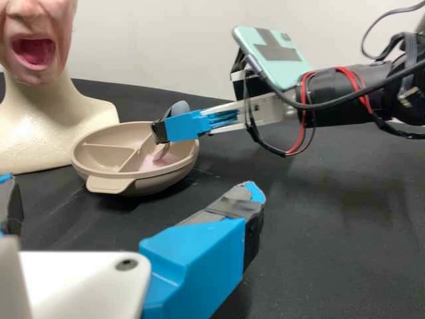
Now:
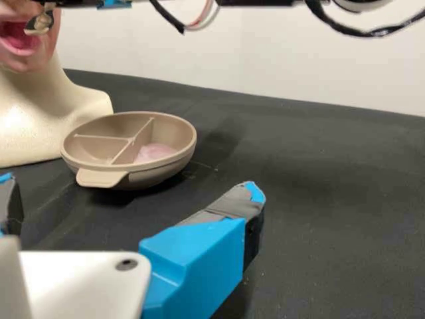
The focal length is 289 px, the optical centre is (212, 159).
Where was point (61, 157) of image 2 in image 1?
[71, 165]
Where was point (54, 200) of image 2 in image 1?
[64, 206]
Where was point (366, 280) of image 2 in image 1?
[359, 281]
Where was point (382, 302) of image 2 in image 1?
[374, 300]
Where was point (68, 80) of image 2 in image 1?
[77, 92]
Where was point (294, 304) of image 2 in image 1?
[291, 302]
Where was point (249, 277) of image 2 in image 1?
[248, 278]
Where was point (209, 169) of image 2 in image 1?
[211, 176]
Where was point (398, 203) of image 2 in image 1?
[391, 208]
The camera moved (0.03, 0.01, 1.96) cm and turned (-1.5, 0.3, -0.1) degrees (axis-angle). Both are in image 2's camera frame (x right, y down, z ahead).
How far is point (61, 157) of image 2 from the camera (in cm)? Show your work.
Match in image 1: (71, 165)
Lens distortion: small
Corrected for the turn = (71, 165) rotated by (1.5, -0.3, 0.1) degrees = (69, 157)
Disparity in x = 69 − 61 = 8 px, too small to triangulate
Estimated depth ≈ 43.6 cm
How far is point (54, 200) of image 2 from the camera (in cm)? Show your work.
Match in image 1: (64, 206)
Lens distortion: small
Corrected for the turn = (64, 206) rotated by (1.5, -0.3, 0.1) degrees = (63, 198)
Disparity in x = 63 − 54 = 9 px, too small to triangulate
Estimated depth ≈ 34.9 cm
